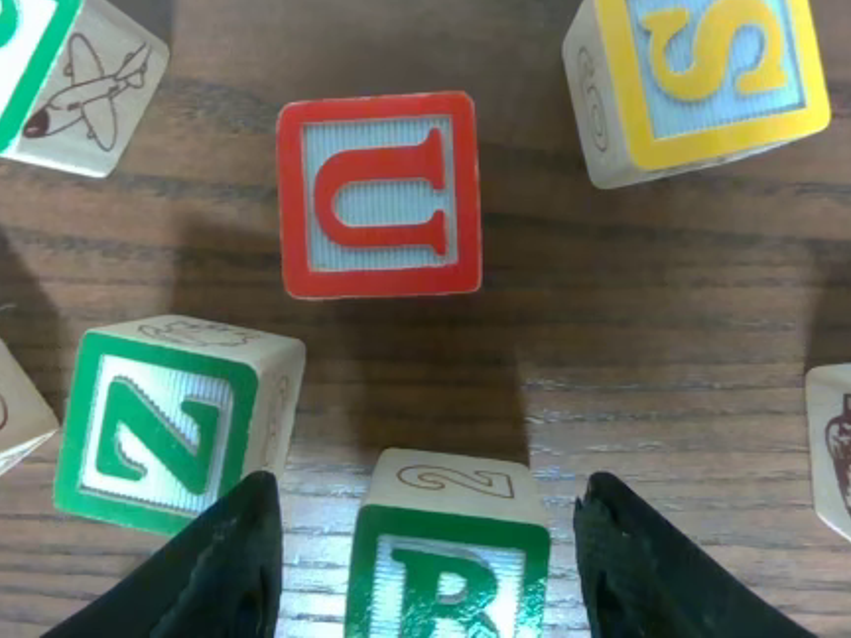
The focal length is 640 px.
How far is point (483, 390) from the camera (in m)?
0.13
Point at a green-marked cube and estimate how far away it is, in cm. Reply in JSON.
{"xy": [178, 424], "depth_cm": 9.9}
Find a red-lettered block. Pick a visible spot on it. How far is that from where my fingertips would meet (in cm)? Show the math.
Where the fingertips would meet: pixel (415, 510), depth ≈ 9.5 cm
Red-lettered block: pixel (381, 152), depth ≈ 9.6 cm
Forward = object depth - fingertip depth = 9.6 - 9.5 = 0.1 cm
Right of the fingertips ≈ -0.5 cm
Down from the fingertips ≈ -5.3 cm
Distance = sqrt(forward^2 + right^2 + down^2) = sqrt(0.1^2 + (-0.5)^2 + (-5.3)^2) = 5.3 cm
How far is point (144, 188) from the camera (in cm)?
12.9
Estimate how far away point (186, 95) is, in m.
0.13
